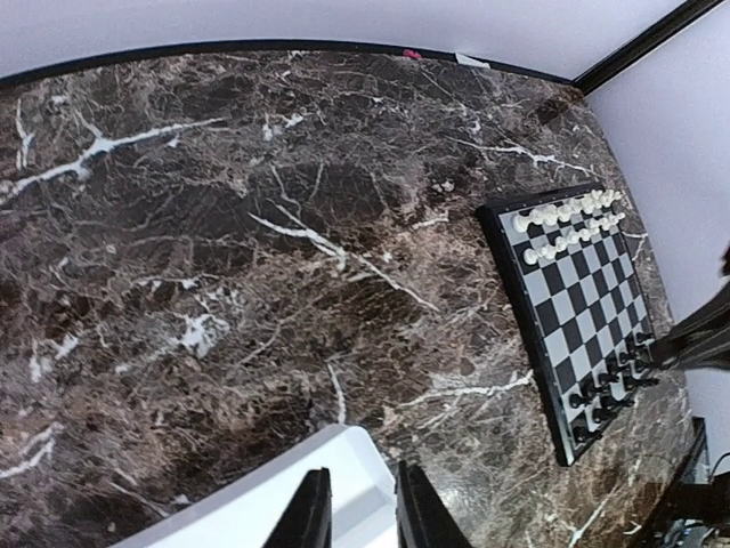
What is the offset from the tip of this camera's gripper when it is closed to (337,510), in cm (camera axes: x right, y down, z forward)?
(-1.6, 11.4, 15.2)

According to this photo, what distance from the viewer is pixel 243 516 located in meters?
0.219

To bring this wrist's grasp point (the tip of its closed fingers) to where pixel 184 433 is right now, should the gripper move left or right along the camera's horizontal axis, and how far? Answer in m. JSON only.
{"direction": "left", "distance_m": 0.113}

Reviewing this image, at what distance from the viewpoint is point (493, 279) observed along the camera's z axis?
361mm

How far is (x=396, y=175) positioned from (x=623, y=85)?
23.81 inches

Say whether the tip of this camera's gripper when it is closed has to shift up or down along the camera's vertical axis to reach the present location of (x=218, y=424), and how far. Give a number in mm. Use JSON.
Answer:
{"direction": "down", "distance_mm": 43}

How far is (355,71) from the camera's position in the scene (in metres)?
0.361

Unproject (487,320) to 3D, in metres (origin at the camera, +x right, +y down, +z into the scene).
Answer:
(0.121, 0.041, 0.344)

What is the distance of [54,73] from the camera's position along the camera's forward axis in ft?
0.778

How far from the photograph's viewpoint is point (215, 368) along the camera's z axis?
242mm

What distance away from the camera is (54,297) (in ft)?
0.678

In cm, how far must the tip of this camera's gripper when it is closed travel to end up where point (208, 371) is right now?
17.8

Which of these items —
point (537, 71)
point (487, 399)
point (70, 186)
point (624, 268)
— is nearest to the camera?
point (70, 186)

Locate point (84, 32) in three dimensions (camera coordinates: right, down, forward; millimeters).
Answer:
(-235, -211, 238)

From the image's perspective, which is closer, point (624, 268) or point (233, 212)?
point (233, 212)

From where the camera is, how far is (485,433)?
1.026ft

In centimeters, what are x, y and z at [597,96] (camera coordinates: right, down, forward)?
(48.8, -36.1, 63.1)

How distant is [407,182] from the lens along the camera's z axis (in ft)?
1.143

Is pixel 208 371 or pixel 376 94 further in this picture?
pixel 376 94

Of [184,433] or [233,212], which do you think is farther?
[233,212]

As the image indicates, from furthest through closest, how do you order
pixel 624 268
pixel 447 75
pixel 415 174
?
pixel 624 268 > pixel 447 75 > pixel 415 174

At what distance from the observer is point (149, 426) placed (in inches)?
8.43

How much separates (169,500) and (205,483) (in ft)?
0.093

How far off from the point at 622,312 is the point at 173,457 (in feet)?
1.678

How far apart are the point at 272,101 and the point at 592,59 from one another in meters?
0.627

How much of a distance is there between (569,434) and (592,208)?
283 millimetres

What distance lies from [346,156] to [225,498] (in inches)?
11.02
